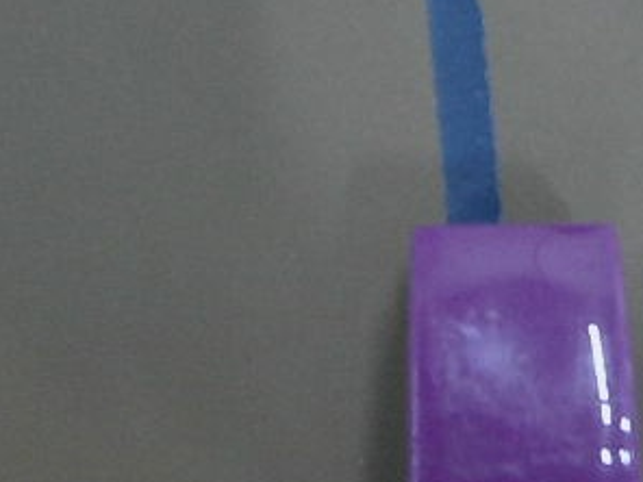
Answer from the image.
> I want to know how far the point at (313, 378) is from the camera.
approx. 18.4 cm
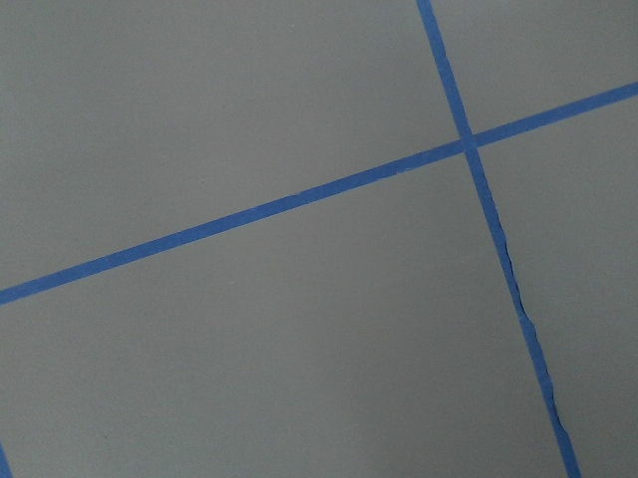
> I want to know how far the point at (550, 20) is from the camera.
approx. 34.8 cm
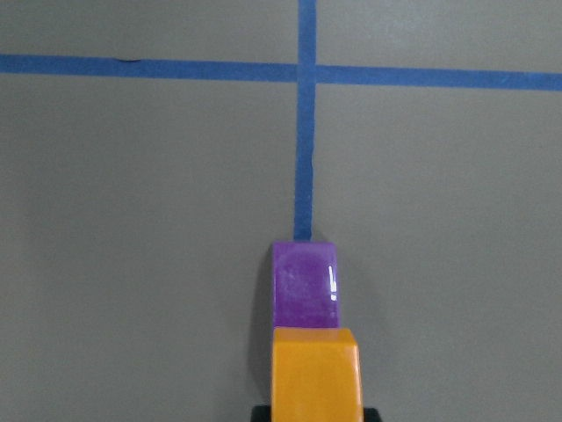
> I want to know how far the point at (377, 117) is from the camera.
approx. 22.1 cm
